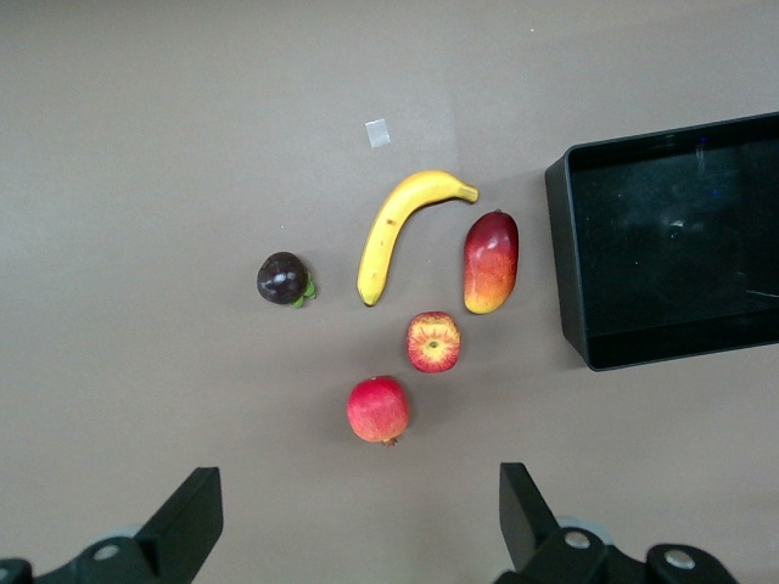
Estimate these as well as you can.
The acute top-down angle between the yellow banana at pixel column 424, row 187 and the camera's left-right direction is 47°.
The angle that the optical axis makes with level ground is 82°.
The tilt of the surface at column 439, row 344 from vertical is 87°.
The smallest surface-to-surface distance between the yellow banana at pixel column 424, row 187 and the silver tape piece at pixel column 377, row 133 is 5 cm.
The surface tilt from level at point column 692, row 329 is 87°.
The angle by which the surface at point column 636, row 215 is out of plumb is 90°.
